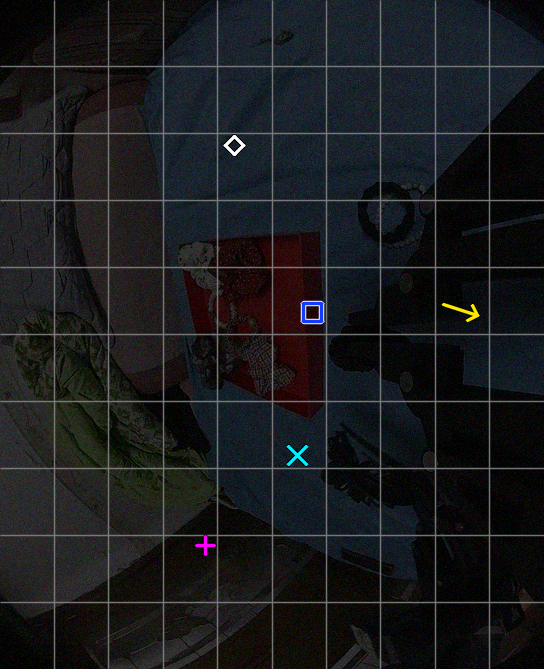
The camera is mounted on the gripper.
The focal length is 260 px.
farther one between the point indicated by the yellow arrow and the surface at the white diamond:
The surface at the white diamond.
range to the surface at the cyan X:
44.5 centimeters.
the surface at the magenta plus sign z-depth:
90.5 centimeters.
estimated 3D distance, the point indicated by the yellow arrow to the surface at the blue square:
17.0 centimeters.
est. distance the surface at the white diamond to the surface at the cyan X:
51.1 centimeters.
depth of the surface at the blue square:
27.7 centimeters.
